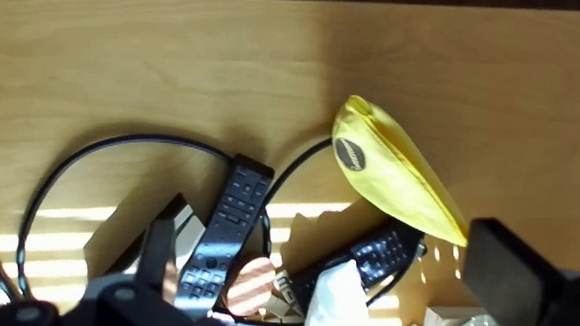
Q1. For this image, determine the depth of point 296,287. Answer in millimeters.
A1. 603 mm.

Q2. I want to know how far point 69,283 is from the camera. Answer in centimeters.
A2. 52.9 cm from the camera.

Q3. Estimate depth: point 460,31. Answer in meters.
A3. The depth is 0.619 m.

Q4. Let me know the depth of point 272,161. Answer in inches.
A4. It's roughly 22.7 in from the lens.

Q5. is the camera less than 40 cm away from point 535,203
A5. Nope

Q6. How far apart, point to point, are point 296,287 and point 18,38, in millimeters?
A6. Roughly 381 mm in a straight line.

